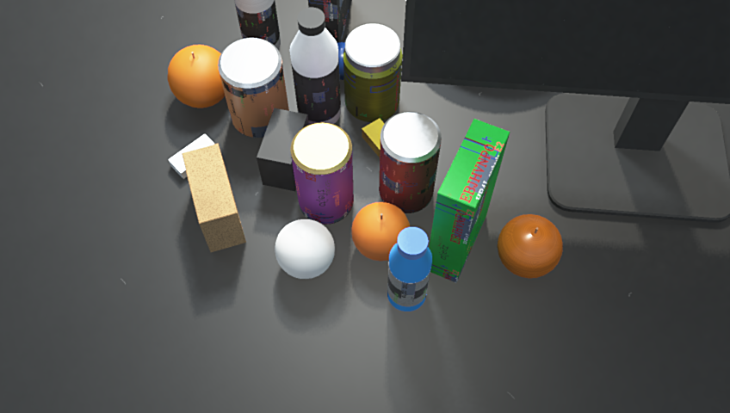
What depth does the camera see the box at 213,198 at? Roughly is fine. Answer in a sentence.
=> The camera is 34 inches from the box at 213,198.
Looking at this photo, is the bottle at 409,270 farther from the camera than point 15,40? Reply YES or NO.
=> NO
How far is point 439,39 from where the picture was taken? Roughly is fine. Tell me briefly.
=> Close to 32 inches.
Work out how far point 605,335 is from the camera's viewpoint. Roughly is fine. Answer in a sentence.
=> It's roughly 34 inches from the lens.
